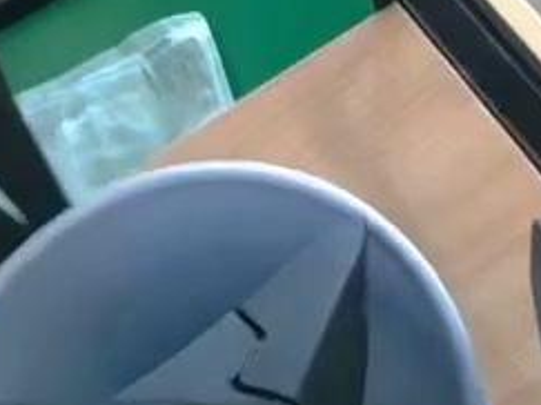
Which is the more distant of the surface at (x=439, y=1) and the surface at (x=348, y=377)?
The surface at (x=439, y=1)
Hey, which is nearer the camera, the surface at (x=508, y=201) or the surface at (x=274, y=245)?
The surface at (x=274, y=245)
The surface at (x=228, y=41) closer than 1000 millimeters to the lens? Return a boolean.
True
